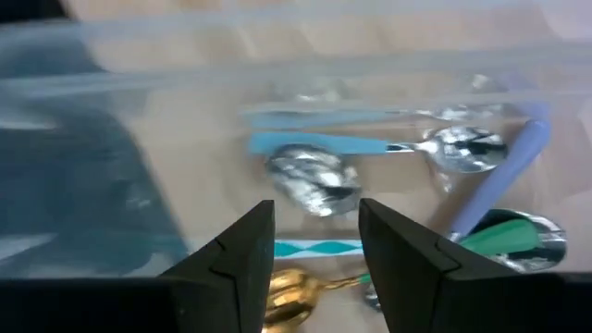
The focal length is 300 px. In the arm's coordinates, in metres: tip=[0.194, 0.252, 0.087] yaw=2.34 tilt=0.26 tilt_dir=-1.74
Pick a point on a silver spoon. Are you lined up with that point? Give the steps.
Silver spoon: pixel (313, 175)
Spot straight below the gripper: (334, 169)
Gap right in the image ≈ -0.015 m
Gap up in the image ≈ -0.004 m
Image right, in the arm's axes = (cos(yaw), sin(yaw)) = (cos(2.34), sin(2.34)) = (-0.696, 0.718)
Image up, in the arm's axes = (-sin(yaw), cos(yaw)) = (-0.718, -0.696)
Move = gap right · image right + gap up · image up = -0.015 · (-0.696, 0.718) + (-0.004) · (-0.718, -0.696) = (0.013, -0.008) m
Goal = tip + move = (0.194, 0.252) + (0.013, -0.008) = (0.207, 0.244) m
Length of the move = √(0.013² + (-0.008)²) = 0.015 m
Lined up (within 0.02 m)? 0.015 < 0.02, so yes
